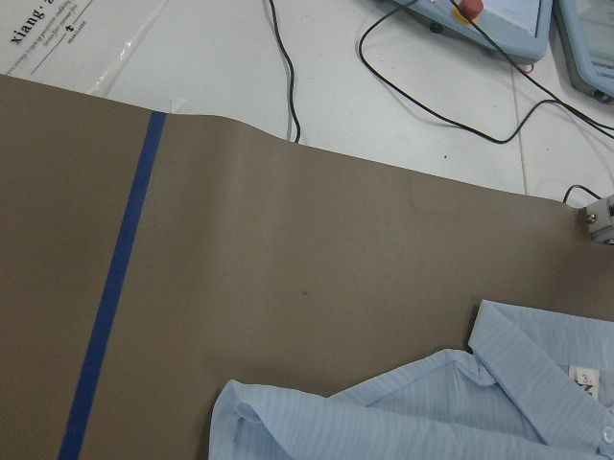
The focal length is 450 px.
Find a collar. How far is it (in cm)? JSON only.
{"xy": [523, 344], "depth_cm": 32.5}
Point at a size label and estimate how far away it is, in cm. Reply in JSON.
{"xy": [587, 378], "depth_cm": 33.5}
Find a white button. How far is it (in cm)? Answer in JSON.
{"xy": [608, 433], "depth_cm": 32.2}
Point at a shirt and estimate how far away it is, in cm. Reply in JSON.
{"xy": [504, 402], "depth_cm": 31.2}
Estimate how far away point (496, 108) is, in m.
0.568
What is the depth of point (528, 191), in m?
0.532
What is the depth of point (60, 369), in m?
0.245
